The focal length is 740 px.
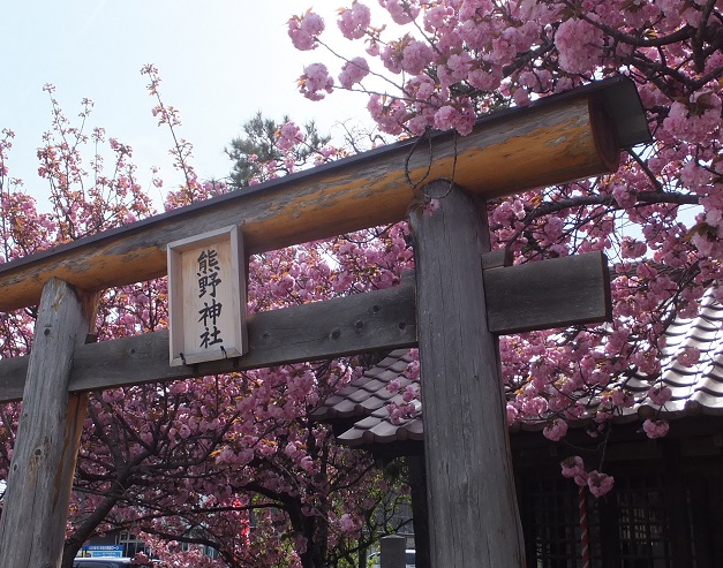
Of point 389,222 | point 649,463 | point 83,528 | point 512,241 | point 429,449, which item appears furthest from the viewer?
point 83,528

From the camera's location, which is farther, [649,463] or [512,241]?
[649,463]

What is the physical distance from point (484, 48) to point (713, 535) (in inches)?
167

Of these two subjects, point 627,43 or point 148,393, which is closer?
point 627,43

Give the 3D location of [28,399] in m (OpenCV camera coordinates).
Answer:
(-1.94, 0.67, 4.32)

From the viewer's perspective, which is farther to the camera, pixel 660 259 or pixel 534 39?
pixel 660 259

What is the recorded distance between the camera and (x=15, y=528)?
160 inches

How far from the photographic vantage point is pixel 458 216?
10.6 feet

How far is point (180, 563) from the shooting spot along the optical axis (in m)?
13.0

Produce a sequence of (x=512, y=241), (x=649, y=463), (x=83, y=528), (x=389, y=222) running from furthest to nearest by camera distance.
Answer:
1. (x=83, y=528)
2. (x=649, y=463)
3. (x=512, y=241)
4. (x=389, y=222)

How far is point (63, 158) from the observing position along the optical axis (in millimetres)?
8768

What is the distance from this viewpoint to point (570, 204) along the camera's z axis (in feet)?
15.2

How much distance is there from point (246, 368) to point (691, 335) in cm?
409

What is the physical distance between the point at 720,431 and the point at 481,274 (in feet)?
8.73

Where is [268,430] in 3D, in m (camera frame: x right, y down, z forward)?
(-0.92, 1.44, 7.28)

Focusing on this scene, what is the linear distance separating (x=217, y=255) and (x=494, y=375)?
1639 mm

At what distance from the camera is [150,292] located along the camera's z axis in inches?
303

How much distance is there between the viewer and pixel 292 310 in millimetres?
3627

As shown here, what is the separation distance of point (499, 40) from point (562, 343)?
303 centimetres

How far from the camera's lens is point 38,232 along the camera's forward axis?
8353 millimetres

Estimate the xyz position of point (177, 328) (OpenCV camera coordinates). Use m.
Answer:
(-0.96, 0.23, 3.84)

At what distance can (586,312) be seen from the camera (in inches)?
113

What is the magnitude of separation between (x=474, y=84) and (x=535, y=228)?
6.92ft
